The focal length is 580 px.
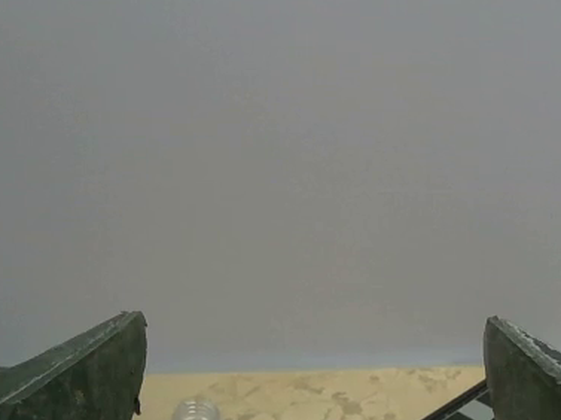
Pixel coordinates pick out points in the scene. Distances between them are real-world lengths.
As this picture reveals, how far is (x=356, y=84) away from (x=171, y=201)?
26.2 cm

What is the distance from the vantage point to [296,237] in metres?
0.742

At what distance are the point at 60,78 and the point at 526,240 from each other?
615 millimetres

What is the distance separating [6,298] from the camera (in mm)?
734

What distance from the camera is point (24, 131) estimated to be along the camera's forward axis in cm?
68.0

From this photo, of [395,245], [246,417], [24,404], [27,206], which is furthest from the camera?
[395,245]

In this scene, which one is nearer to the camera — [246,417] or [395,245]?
[246,417]

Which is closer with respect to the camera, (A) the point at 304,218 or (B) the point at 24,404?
(B) the point at 24,404

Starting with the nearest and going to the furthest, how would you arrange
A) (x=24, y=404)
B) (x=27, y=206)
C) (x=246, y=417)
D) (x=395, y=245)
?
(x=24, y=404) → (x=246, y=417) → (x=27, y=206) → (x=395, y=245)

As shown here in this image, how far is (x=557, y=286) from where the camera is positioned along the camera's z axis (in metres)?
0.796

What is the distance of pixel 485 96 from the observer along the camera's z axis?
70.8cm

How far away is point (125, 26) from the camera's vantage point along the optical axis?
656 millimetres

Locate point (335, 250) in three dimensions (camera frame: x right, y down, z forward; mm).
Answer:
(73, 53, 752)

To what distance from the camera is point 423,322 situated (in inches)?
31.20

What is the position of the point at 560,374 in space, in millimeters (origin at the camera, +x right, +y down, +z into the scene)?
(50, 29, 97)

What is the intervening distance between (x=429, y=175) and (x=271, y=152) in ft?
0.667

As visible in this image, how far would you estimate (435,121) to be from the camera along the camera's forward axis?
713mm

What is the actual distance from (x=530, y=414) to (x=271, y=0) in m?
0.618

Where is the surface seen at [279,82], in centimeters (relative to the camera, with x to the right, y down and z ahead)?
(0.0, -14.7, 68.5)

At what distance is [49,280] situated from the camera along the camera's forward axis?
0.732 meters

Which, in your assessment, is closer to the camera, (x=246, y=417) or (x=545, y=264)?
(x=246, y=417)

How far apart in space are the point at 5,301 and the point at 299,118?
41.9 cm

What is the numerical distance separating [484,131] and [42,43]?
20.55 inches
